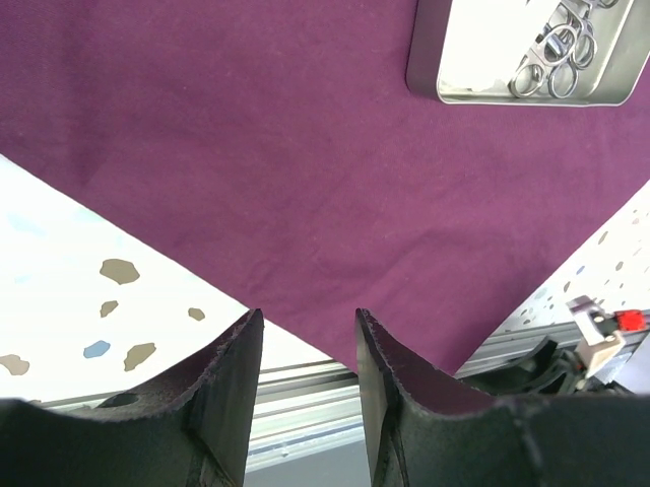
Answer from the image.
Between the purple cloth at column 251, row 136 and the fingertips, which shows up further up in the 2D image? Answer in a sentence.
In the 2D image, the purple cloth at column 251, row 136 appears further up.
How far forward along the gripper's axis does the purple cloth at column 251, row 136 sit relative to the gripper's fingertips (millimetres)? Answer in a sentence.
Ignoring sideways offset, the purple cloth at column 251, row 136 is ahead of the fingertips along the approach axis by 108 millimetres.
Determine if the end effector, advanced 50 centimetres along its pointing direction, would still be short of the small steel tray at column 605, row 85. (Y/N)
N
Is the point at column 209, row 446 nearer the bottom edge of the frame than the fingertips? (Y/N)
Y.
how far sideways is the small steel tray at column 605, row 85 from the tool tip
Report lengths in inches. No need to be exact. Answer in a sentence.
Centering the tool tip on the small steel tray at column 605, row 85 calls for a sideways translation of 9 inches to the right.
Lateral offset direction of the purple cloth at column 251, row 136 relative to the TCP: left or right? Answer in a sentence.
Measured against the claw, the purple cloth at column 251, row 136 lies left.
